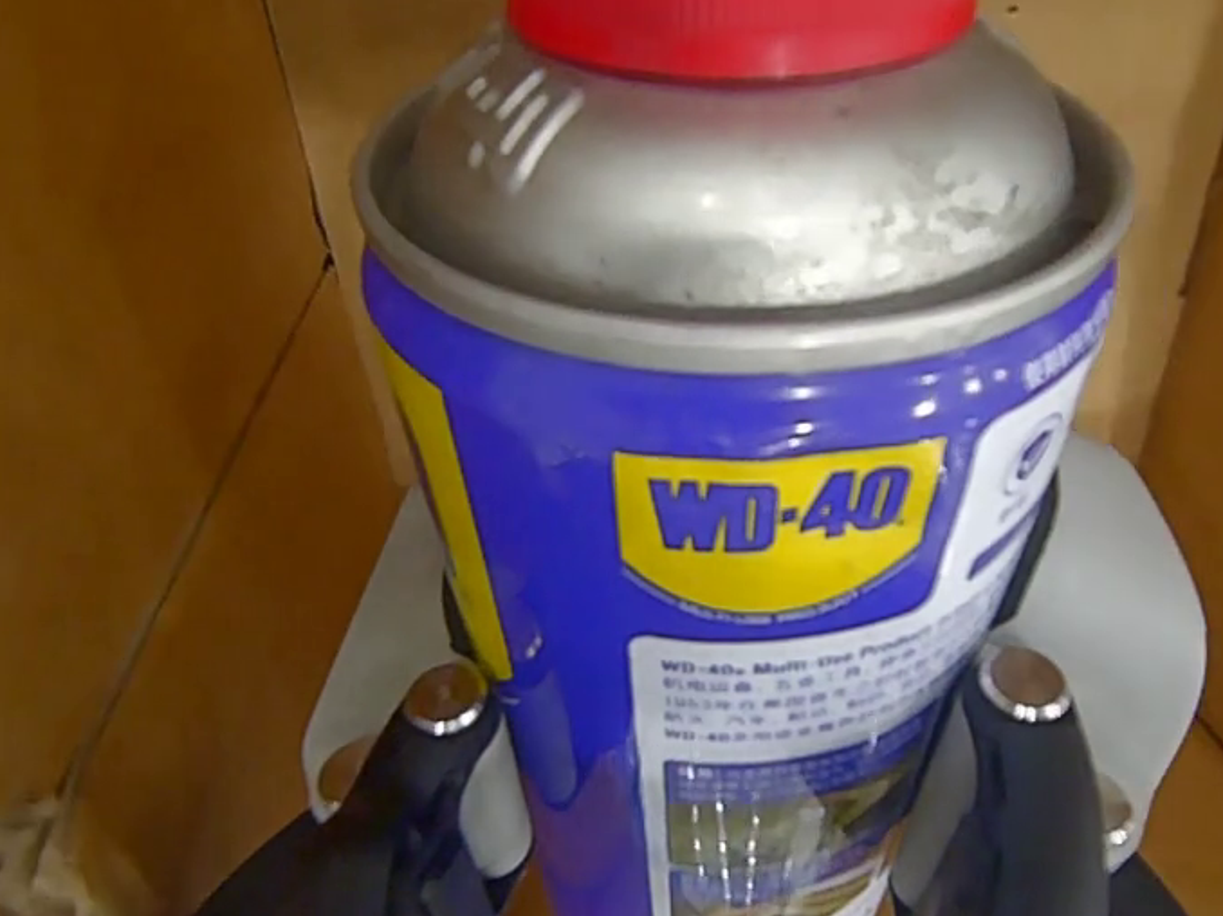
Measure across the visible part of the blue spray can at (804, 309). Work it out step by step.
Real span ≈ 5.7 cm
Edge pixels: (367, 309), (1110, 309)
Apparent span = 1110 − 367 = 743 px
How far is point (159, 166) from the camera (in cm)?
11.0
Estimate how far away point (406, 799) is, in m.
0.081
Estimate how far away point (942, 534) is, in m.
0.068
